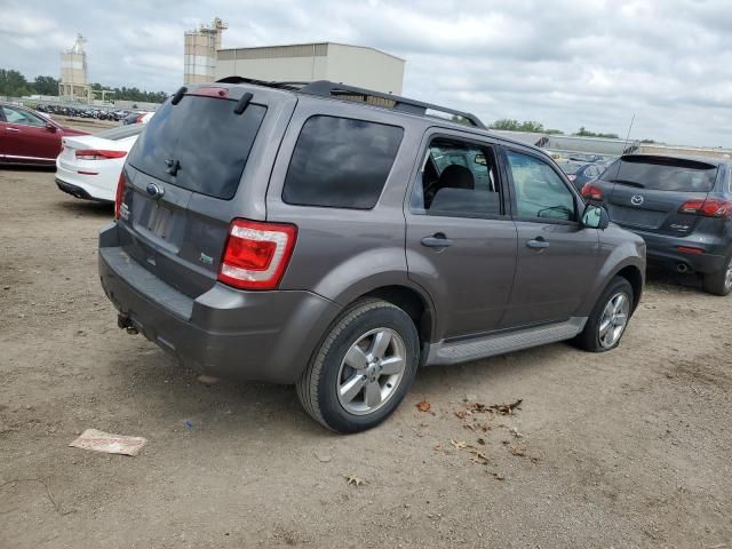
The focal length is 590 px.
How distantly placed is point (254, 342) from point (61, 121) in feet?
173

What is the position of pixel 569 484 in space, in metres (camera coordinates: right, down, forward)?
(1.08, 1.12, 3.15)

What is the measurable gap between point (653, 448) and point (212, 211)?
2.97 meters

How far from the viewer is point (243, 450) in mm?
3162

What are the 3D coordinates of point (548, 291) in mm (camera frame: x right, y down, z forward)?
(1332, 121, 4312)

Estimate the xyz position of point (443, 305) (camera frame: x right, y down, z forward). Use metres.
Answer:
(0.47, 0.19, 3.57)

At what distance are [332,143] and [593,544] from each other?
7.52ft

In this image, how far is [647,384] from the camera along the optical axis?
4.65 meters

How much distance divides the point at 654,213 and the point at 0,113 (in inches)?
497

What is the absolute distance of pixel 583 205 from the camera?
4.60 metres

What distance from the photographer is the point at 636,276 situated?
529 centimetres

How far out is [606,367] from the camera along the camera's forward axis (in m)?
4.92

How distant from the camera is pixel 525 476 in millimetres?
3182

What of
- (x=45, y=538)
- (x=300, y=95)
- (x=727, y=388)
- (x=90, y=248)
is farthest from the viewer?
(x=90, y=248)

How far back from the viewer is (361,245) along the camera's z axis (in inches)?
121

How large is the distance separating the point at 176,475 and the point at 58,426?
821 millimetres

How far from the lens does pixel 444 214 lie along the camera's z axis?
352 cm

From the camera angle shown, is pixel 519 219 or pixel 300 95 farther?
pixel 519 219

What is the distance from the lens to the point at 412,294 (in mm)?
3494

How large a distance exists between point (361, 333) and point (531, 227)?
158 centimetres

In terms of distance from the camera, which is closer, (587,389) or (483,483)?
(483,483)

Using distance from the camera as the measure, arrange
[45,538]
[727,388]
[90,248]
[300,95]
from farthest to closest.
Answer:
[90,248] > [727,388] > [300,95] > [45,538]

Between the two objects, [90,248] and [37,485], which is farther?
[90,248]
